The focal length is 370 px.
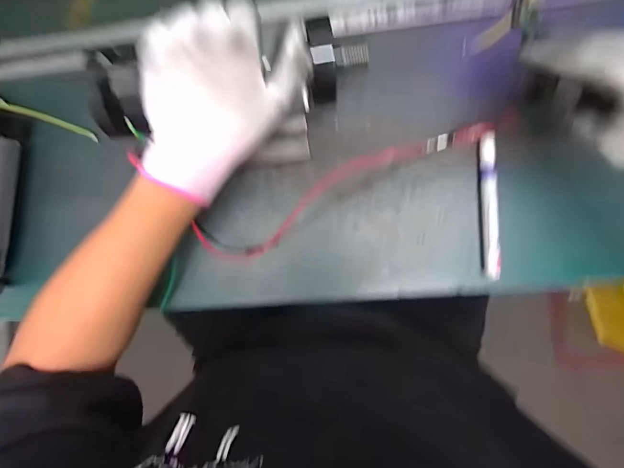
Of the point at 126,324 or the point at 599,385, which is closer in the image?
the point at 126,324

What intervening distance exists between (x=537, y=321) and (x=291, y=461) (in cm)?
98.0

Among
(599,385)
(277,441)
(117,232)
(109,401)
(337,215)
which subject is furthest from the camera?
(599,385)

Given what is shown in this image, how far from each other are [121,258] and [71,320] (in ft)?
0.223

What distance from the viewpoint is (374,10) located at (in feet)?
1.331

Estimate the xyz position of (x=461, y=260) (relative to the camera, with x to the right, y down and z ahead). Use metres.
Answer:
(0.156, 0.026, 0.421)

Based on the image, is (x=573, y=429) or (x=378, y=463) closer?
(x=378, y=463)

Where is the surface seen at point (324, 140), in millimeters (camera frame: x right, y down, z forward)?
(12, -106, 413)

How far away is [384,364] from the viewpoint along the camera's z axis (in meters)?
0.390

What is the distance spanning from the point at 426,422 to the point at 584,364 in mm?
992

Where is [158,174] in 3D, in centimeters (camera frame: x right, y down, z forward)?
(-11.9, -4.6, 27.4)

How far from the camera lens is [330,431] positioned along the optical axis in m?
0.379

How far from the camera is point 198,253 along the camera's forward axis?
1.366ft

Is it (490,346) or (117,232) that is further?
(490,346)

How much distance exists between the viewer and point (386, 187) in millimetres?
423

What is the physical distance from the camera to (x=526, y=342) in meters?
1.126

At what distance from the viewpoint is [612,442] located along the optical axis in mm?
1134

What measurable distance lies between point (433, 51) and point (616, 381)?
112.7 cm

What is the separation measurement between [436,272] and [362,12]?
0.296 m

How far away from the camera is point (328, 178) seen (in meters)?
0.421

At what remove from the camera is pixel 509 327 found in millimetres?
1123

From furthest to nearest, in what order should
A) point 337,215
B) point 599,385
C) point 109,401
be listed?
1. point 599,385
2. point 337,215
3. point 109,401

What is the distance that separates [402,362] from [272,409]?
0.134 meters
